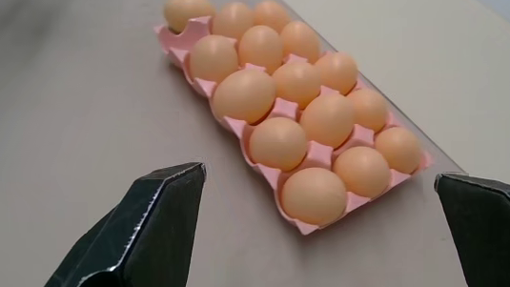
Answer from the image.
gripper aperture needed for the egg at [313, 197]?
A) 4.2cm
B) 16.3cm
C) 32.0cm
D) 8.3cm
A

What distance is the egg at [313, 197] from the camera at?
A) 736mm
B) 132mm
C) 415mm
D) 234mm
D

